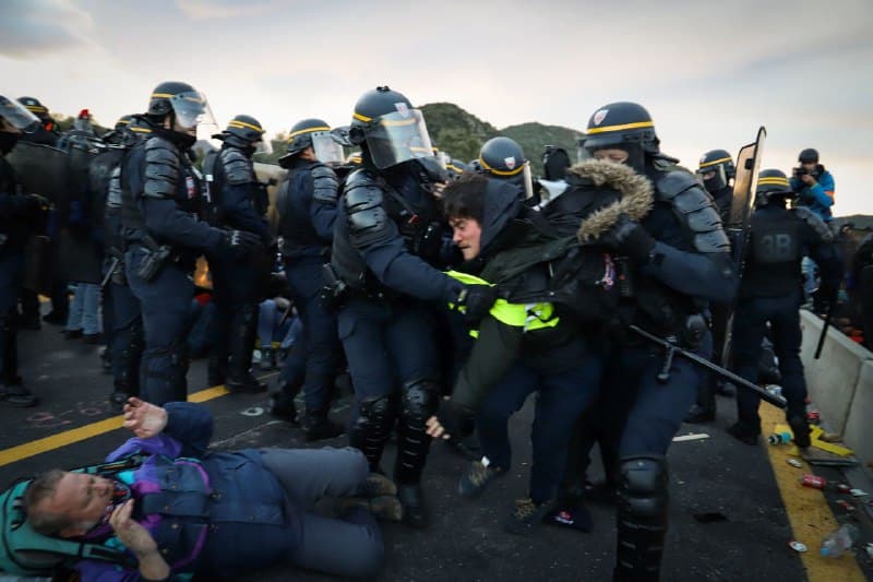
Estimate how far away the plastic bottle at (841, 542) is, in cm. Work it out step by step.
Edge pixels: (820, 555), (858, 528)
Real size ~ 22.1 cm
Size in pixels = sqrt((858 - 820)**2 + (555 - 528)**2) = 47 px
Focal length ~ 550 px
Distance = focal length * real size / size in pixels = 550 * 22.1 / 47 = 258.6 cm
